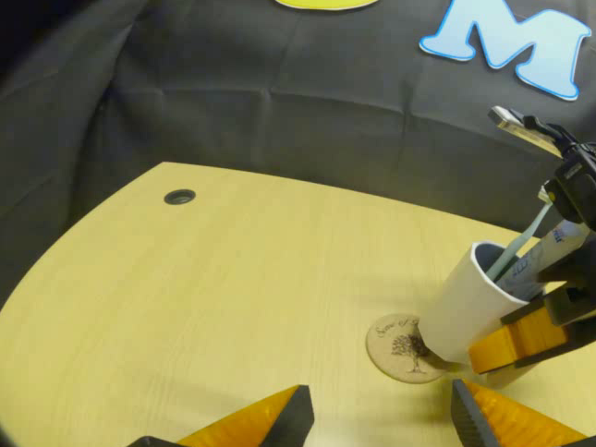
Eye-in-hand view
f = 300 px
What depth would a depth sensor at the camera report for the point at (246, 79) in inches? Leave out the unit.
26.9
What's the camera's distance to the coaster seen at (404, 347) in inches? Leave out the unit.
10.8
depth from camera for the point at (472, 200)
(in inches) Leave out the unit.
27.4
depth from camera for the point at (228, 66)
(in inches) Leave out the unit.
26.2
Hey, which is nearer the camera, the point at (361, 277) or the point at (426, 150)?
point at (361, 277)
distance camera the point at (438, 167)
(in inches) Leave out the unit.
26.8
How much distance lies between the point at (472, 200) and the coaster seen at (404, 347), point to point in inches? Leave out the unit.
23.5
